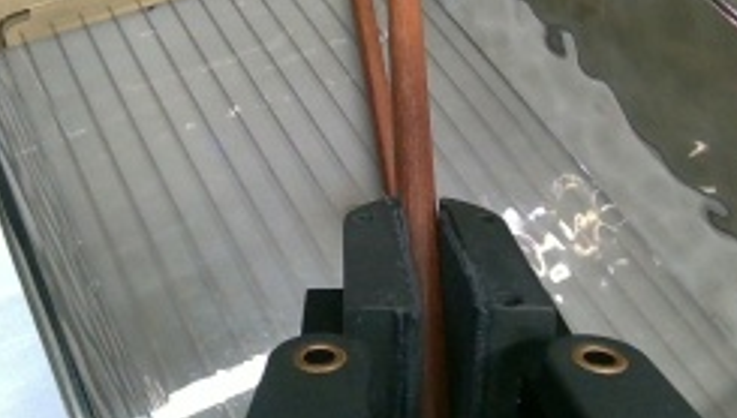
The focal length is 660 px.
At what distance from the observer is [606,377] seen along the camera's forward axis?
6.8 centimetres

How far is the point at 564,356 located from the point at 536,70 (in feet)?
0.526

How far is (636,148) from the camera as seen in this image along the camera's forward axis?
18.9 cm

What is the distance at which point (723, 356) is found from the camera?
0.607 ft

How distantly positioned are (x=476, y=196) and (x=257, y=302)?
7.5 cm

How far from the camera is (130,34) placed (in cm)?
22.8

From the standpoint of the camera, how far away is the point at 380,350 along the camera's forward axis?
0.253 ft

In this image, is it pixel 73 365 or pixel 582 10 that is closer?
pixel 73 365

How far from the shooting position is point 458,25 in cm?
24.1

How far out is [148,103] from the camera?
8.42 inches

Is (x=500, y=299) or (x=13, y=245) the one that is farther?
(x=13, y=245)

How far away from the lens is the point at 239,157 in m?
0.206

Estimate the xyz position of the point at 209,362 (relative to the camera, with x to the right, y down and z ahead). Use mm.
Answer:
(-43, 41, 173)

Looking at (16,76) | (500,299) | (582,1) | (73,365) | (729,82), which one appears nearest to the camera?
(500,299)

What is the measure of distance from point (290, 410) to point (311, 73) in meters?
0.176

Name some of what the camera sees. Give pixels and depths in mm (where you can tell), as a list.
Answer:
- bin [175, 154]: 205 mm
- brown chopstick [407, 46]

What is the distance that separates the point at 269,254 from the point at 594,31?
11.3 centimetres

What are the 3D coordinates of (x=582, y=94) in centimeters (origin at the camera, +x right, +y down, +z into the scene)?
(6.5, -3.5, 20.1)
